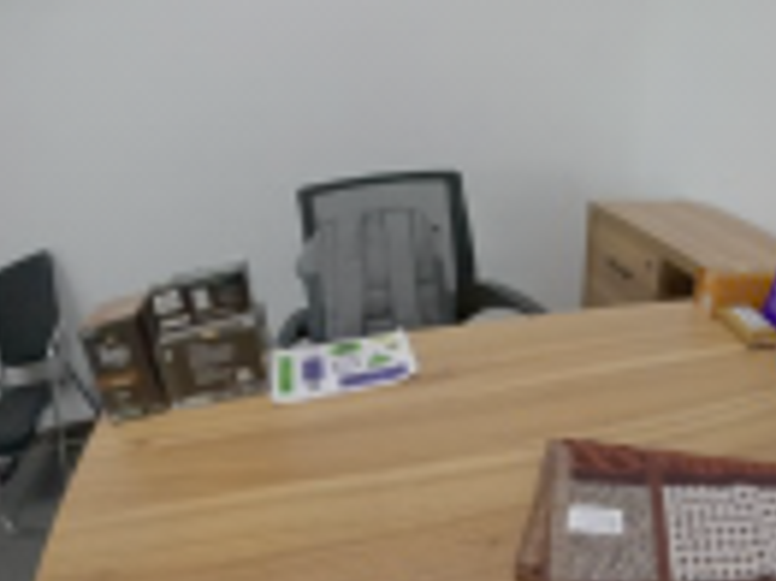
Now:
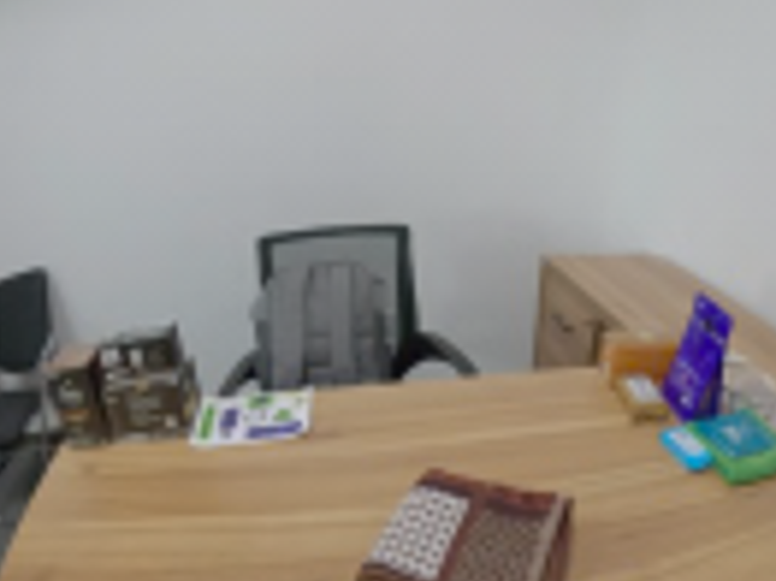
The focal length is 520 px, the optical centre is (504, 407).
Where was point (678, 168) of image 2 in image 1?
[715, 114]
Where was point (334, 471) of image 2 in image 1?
[463, 413]
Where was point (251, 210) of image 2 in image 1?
[276, 169]
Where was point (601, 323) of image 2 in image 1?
[668, 262]
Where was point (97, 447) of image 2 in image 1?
[148, 417]
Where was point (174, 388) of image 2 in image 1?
[250, 333]
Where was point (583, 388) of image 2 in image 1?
[683, 320]
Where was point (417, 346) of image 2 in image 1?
[477, 294]
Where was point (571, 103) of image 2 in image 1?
[600, 52]
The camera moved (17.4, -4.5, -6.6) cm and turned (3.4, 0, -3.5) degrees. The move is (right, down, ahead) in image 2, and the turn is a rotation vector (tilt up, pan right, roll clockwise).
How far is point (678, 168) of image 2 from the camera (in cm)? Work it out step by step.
Same point in image 1: (715, 114)
Lens distortion: too large to triangulate
Depth ≈ 155.6 cm
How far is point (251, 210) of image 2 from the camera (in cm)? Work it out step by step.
Same point in image 1: (276, 169)
Lens distortion: too large to triangulate
Depth ≈ 151.7 cm
